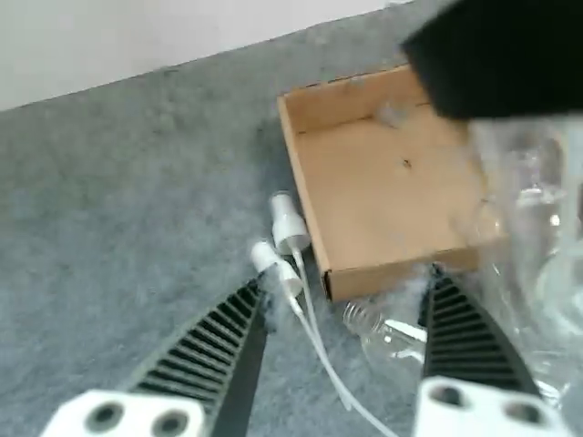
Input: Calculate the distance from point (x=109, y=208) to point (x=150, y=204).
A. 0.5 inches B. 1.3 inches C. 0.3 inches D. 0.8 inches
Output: B
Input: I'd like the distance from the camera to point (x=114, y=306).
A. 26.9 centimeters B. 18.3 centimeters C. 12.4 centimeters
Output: A
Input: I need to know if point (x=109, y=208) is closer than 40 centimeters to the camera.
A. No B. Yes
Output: B
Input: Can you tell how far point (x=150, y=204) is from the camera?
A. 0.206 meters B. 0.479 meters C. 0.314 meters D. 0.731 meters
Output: C
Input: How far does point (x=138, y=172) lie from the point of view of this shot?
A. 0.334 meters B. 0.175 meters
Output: A
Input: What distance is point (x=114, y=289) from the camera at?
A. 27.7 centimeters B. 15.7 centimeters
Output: A
